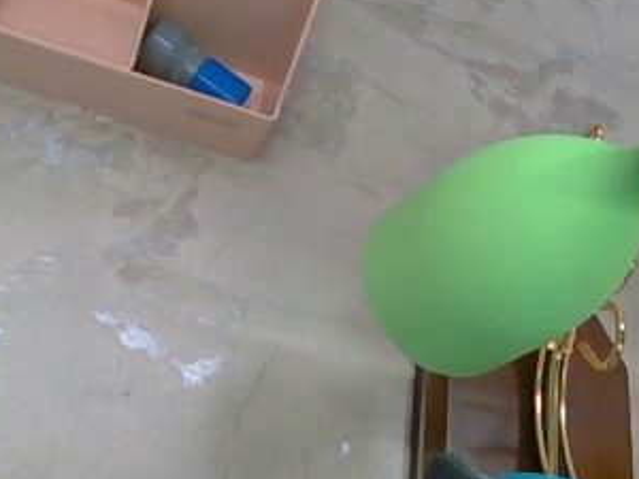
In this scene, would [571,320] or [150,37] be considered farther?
[150,37]

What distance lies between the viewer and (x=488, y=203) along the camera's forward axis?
29.9 centimetres

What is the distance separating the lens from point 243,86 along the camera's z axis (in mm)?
481

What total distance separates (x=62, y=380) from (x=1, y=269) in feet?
0.214

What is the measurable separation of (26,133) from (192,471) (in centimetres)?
20.3

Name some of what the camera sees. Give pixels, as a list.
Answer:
- green glass [503,265]

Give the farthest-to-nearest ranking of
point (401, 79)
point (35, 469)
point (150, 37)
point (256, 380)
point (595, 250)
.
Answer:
point (401, 79)
point (150, 37)
point (256, 380)
point (35, 469)
point (595, 250)

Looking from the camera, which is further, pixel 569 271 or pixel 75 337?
pixel 75 337

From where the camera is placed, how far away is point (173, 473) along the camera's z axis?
39.0cm

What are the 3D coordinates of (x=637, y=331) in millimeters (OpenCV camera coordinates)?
(203, 60, 551)

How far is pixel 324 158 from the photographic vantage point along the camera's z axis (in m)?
0.516

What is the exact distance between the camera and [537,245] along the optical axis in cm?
29.1

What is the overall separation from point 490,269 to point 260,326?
0.175 meters

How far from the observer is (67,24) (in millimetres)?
455

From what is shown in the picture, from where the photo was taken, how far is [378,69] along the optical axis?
0.567 meters

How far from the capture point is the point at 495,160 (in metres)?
0.304

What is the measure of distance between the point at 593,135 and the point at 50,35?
0.376m

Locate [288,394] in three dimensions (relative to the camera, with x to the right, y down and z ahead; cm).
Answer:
(-1.7, 8.2, 43.4)
